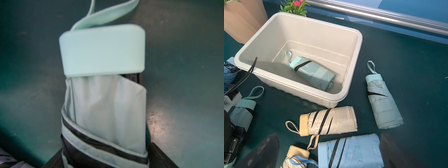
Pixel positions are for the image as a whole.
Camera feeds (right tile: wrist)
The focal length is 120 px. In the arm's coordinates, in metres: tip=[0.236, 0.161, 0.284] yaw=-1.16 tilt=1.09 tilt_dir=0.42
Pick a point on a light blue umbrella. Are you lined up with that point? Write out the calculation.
Light blue umbrella: at (351, 152)
Where the gripper would land if lowered vertically: (329, 162)
Error right in the picture ≈ 0.054 m
Error up in the picture ≈ 0.020 m
Picture right, in the arm's axes = (cos(yaw), sin(yaw)) = (cos(-1.16), sin(-1.16)) = (0.399, -0.917)
Picture up, in the arm's axes = (-sin(yaw), cos(yaw)) = (0.917, 0.399)
Move = error right × picture right + error up × picture up = 0.054 × (0.399, -0.917) + 0.020 × (0.917, 0.399) = (0.040, -0.042) m
Goal = tip + move = (0.236, 0.161) + (0.040, -0.042) = (0.276, 0.119) m
Distance to move = √(0.040² + (-0.042)²) = 0.058 m
Lined up (within 0.02 m)? 0.058 ≥ 0.02, so no
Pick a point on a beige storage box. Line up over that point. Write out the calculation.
Beige storage box: at (358, 46)
Where the gripper would land if lowered vertically: (329, 162)
Error right in the picture ≈ 0.082 m
Error up in the picture ≈ 0.246 m
Picture right, in the arm's axes = (cos(yaw), sin(yaw)) = (cos(-1.16), sin(-1.16)) = (0.399, -0.917)
Picture up, in the arm's axes = (-sin(yaw), cos(yaw)) = (0.917, 0.399)
Move = error right × picture right + error up × picture up = 0.082 × (0.399, -0.917) + 0.246 × (0.917, 0.399) = (0.258, 0.023) m
Goal = tip + move = (0.236, 0.161) + (0.258, 0.023) = (0.494, 0.184) m
Distance to move = √(0.258² + 0.023²) = 0.259 m
Already lined up (within 0.02 m)? 0.259 ≥ 0.02, so no
